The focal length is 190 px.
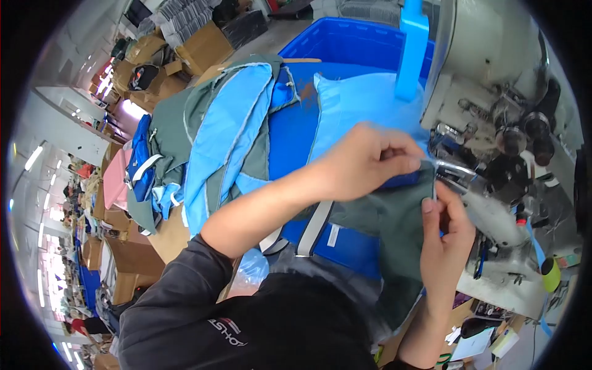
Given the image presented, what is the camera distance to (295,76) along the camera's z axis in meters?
0.55

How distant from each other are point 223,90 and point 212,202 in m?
0.32

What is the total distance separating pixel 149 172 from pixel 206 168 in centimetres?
21.2

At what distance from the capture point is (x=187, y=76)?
184.5cm

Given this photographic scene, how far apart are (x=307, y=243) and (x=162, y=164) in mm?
447

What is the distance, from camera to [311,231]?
38.2 cm

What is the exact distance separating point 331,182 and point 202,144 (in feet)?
1.35

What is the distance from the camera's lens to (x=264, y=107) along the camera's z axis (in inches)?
18.67

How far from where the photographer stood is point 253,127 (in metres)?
0.47

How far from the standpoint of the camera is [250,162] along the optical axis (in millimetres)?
479

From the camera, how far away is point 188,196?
18.18 inches

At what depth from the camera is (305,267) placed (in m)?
0.45

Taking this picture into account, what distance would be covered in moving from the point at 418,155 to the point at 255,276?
3.291 feet

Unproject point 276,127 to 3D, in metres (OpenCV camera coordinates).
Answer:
(-0.070, -0.183, 0.510)

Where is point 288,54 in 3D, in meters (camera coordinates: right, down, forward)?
(-0.073, -0.784, 0.863)

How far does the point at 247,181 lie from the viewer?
47.3 centimetres

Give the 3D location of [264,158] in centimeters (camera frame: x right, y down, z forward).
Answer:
(-9.6, -8.9, 48.7)
